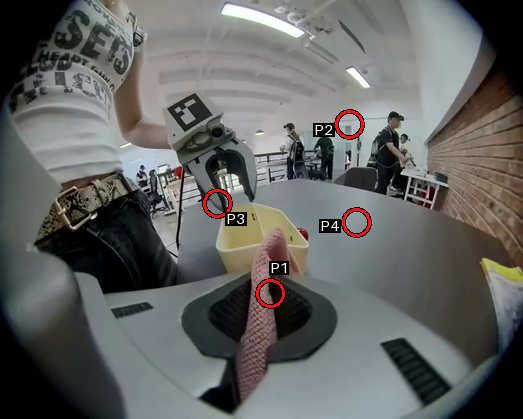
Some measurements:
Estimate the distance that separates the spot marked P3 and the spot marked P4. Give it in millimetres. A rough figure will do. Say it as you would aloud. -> Three hundred fifty-nine millimetres.
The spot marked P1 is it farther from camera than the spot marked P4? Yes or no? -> No.
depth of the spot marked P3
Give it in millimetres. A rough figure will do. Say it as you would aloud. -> One hundred seventy-five millimetres.
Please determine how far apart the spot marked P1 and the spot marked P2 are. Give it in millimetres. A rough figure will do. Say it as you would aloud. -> Five thousand five hundred thirty-four millimetres.
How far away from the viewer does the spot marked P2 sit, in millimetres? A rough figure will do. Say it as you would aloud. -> Three thousand four hundred twelve millimetres.
